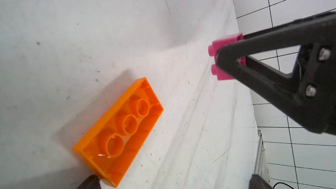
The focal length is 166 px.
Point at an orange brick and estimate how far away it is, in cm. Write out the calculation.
Position in the image: (118, 132)
Edges: (91, 170), (156, 97)
Apparent size = √((156 - 91)² + (170 - 97)²) = 98 px
Real size ≈ 6.5 cm
Depth = focal length · real size / apparent size = 166 · 6.5 / 98 = 11.0 cm
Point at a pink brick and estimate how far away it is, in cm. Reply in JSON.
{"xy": [226, 42], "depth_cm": 13.8}
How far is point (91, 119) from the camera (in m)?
0.101
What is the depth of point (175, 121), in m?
0.173
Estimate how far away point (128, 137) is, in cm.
11.4
